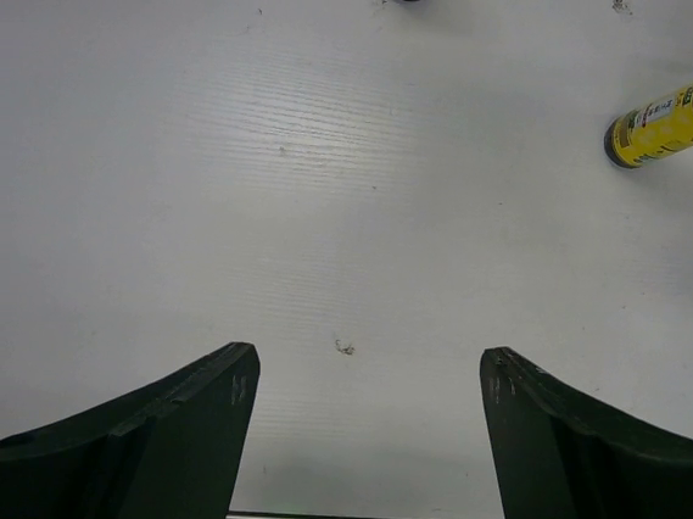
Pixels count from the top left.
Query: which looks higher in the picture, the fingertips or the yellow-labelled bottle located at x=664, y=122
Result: the yellow-labelled bottle located at x=664, y=122
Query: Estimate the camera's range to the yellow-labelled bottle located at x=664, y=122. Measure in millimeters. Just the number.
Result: 318
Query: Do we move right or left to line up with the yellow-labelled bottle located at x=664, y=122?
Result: right
